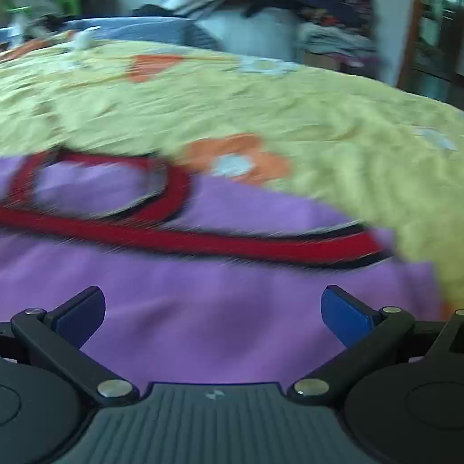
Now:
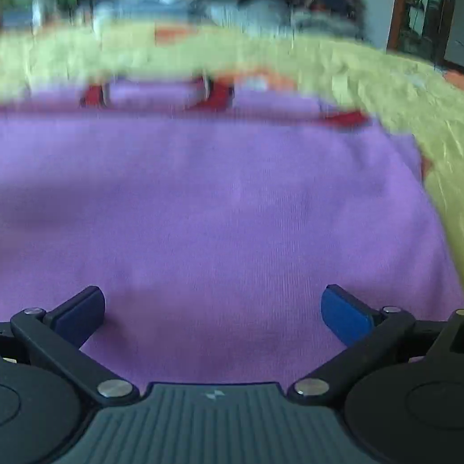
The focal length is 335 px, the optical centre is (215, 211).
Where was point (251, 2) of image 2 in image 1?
[256, 12]
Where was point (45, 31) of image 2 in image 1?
[20, 53]
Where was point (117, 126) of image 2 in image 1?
[37, 246]
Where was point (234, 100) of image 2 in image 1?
[198, 201]
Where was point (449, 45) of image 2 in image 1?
[463, 59]
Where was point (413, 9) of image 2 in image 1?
[425, 19]
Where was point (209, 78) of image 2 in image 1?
[172, 156]
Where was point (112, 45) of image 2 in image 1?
[82, 78]
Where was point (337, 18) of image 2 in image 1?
[348, 31]
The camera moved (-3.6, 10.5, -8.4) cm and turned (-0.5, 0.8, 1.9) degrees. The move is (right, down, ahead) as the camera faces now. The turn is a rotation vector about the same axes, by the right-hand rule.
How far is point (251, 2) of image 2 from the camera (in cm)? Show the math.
In image 1: (256, 12)
Lens distortion: too large to triangulate
Estimated depth ≈ 165.4 cm
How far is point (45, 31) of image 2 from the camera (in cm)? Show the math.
In image 1: (20, 53)
Lens distortion: too large to triangulate
Estimated depth ≈ 72.8 cm
